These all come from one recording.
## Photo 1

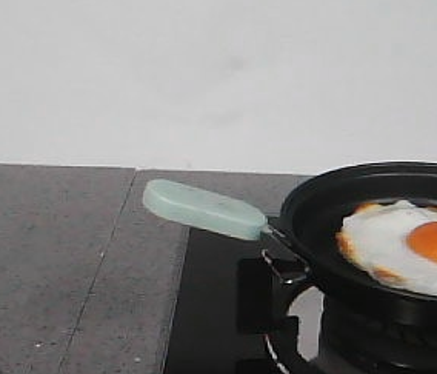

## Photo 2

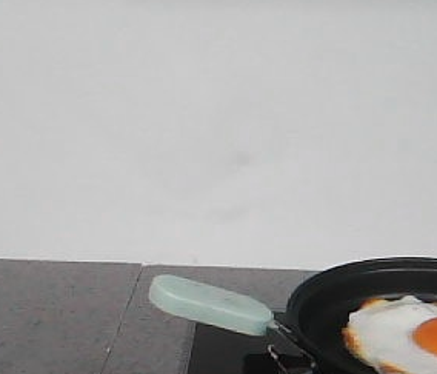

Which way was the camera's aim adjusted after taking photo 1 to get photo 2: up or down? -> Up
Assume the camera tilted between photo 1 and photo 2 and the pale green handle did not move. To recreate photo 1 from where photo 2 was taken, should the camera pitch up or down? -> Down
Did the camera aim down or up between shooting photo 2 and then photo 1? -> Down
